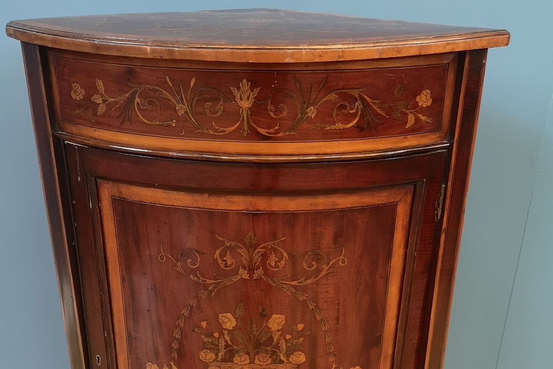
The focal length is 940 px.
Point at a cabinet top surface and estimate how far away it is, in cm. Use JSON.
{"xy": [249, 36], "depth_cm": 123.8}
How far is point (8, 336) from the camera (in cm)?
198.3
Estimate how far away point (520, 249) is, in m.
1.896
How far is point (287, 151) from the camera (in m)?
1.229
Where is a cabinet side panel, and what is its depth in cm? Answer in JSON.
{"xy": [447, 269], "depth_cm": 140.4}
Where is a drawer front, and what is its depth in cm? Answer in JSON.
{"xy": [256, 105], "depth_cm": 120.3}
